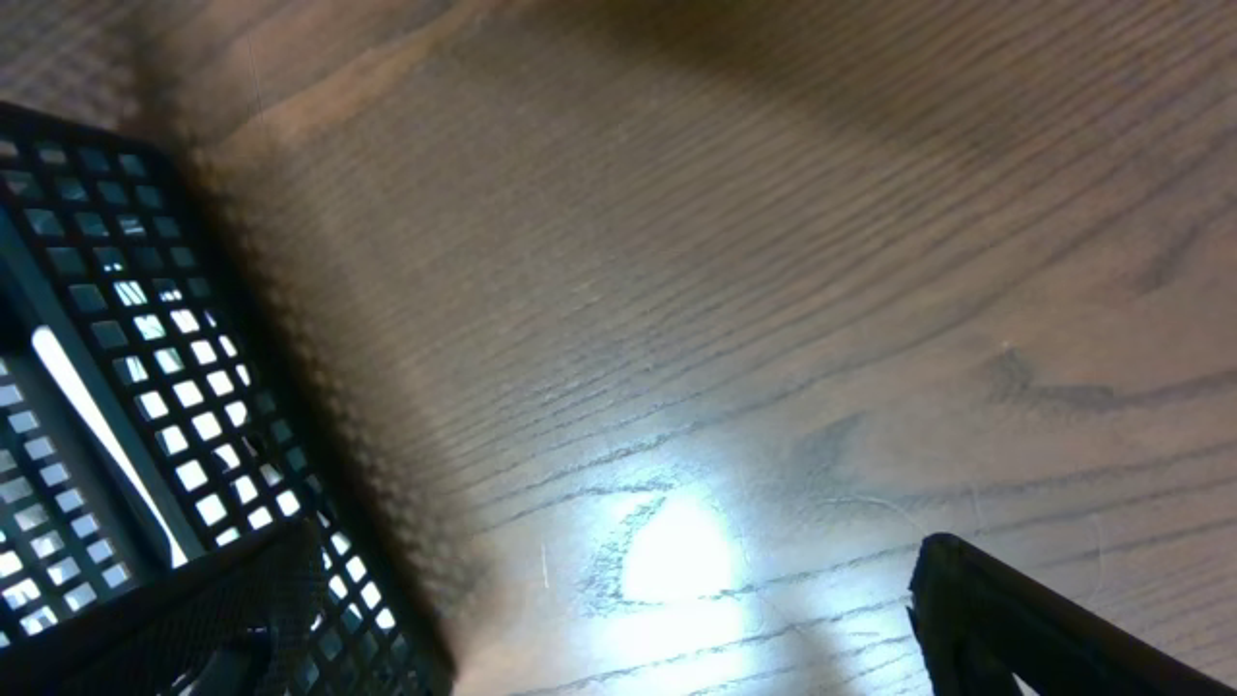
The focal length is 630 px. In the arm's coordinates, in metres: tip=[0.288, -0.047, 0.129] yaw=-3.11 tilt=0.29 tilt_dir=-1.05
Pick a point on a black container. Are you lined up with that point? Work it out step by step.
Black container: at (122, 283)
Going straight down, the gripper lands at: (668, 375)
Error right in the picture ≈ -0.169 m
Error up in the picture ≈ 0.035 m
Picture right, in the arm's axes = (cos(yaw), sin(yaw)) = (cos(-3.11), sin(-3.11)) = (-1.000, -0.032)
Picture up, in the arm's axes = (-sin(yaw), cos(yaw)) = (0.032, -1.000)
Move = error right * picture right + error up * picture up = -0.169 * (-1.000, -0.032) + 0.035 * (0.032, -1.000) = (0.170, -0.030) m
New position = tip + move = (0.288, -0.047) + (0.170, -0.030) = (0.458, -0.077) m
Length of the move = sqrt(0.170^2 + (-0.030)^2) = 0.173 m
Lined up (within 0.02 m)? 0.173 >= 0.02, so no
